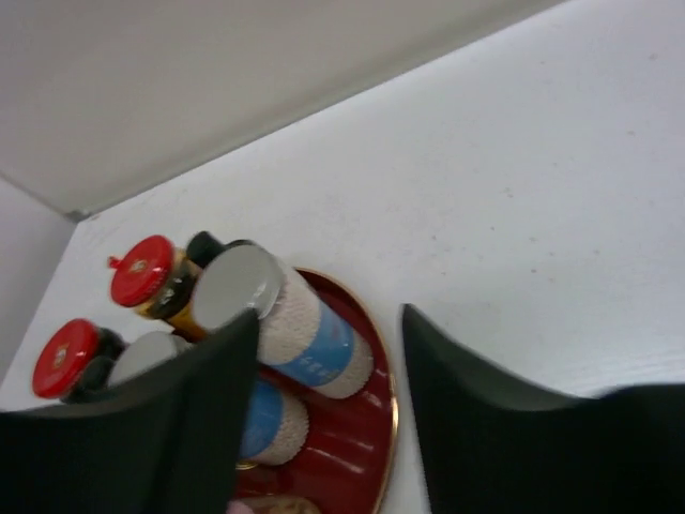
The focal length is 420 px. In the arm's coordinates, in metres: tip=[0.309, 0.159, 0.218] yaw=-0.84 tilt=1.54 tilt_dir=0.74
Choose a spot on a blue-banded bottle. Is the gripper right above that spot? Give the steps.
Blue-banded bottle: pixel (305, 332)
Going straight down, the gripper lands at: (478, 442)
Error right in the picture: about -0.072 m
Error up in the picture: about 0.054 m
Picture right, in the arm's axes = (cos(yaw), sin(yaw)) = (cos(-0.84), sin(-0.84)) = (0.667, -0.745)
Picture up, in the arm's axes = (-sin(yaw), cos(yaw)) = (0.745, 0.667)
Move = error right * picture right + error up * picture up = -0.072 * (0.667, -0.745) + 0.054 * (0.745, 0.667) = (-0.008, 0.090) m
Target = tip + move = (0.309, 0.159) + (-0.008, 0.090) = (0.301, 0.249) m
Distance to move = sqrt((-0.008)^2 + 0.090^2) = 0.090 m
Lined up (within 0.02 m)? 0.090 >= 0.02, so no
